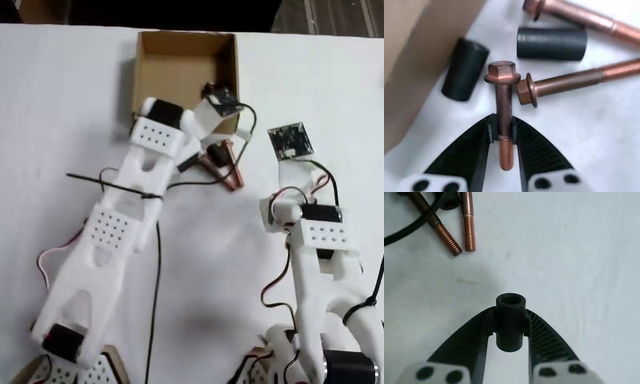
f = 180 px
- point-to-point distance the held sleeve at column 510, row 324–the surface at column 582, row 264 (centimeters): 9
- the surface at column 474, row 269 distance to camera (centimeters): 16
- nearer to lens (the surface at column 418, row 368 / the held sleeve at column 510, row 324): surface at column 418, row 368
- depth reading for the surface at column 527, row 288 (centimeters): 16
- lens-to-surface at column 488, row 362 distance (centimeters): 16
- the surface at column 399, row 250 depth (from camera) (centimeters): 15
